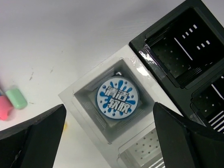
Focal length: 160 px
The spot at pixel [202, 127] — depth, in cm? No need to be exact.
9cm
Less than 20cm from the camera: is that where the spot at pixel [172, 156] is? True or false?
true
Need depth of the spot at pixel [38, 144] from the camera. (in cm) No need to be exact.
10cm
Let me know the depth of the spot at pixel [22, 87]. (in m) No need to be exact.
0.33m
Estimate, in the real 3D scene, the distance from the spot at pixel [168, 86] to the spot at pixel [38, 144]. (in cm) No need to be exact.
15cm
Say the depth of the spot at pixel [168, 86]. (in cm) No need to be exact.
19cm
